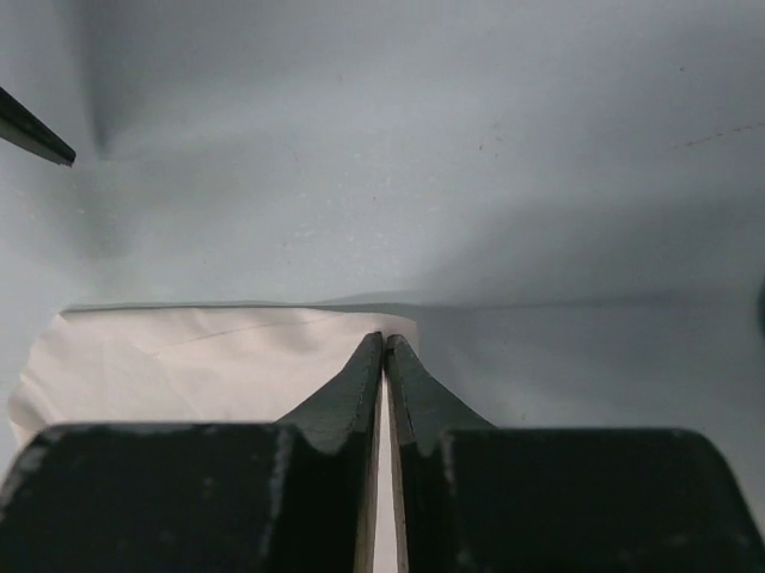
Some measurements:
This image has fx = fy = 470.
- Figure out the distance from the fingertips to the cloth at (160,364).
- roughly 11.1 cm
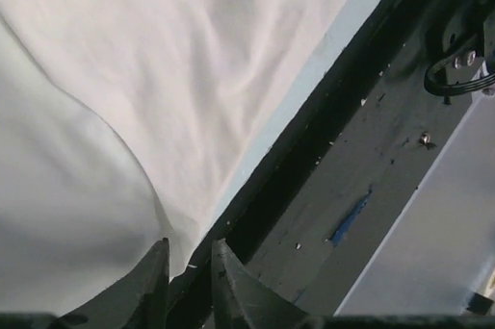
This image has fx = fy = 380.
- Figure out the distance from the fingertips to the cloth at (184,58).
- roughly 7.2 cm
